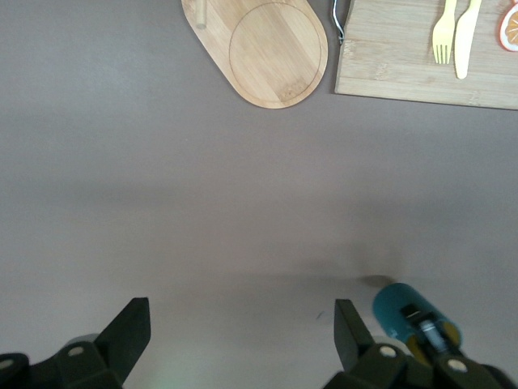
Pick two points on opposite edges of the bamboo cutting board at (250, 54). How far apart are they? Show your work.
True size ≈ 15.3 cm
Endpoints: (209, 54), (327, 54)
Size in the image = 327 − 209 = 118 px
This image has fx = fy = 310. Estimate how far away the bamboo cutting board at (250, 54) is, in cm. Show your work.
Distance from the camera = focal length × true size ÷ size in the image = 310 × 15.3 ÷ 118 = 40.2 cm
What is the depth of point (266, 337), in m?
0.548
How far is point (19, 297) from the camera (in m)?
0.520
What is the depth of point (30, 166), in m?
0.455
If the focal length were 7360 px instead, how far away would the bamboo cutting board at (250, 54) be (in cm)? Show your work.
Distance from the camera = focal length × true size ÷ size in the image = 7360 × 15.3 ÷ 118 = 954.3 cm
